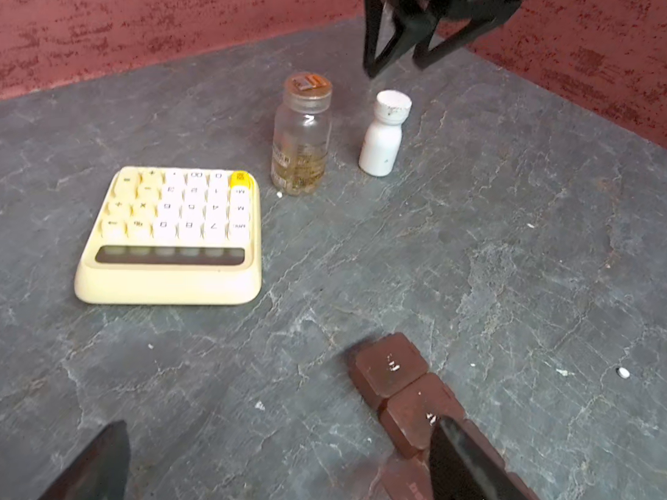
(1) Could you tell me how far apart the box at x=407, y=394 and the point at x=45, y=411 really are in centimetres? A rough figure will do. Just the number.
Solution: 21
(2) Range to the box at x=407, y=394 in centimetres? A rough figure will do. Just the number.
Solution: 25
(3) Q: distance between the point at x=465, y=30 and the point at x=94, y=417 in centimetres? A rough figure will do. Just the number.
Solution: 35
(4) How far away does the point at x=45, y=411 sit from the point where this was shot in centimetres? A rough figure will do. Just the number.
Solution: 23
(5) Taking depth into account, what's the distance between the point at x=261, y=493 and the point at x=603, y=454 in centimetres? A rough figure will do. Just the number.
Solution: 21
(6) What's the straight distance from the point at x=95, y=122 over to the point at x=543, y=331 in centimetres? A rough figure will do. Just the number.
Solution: 44
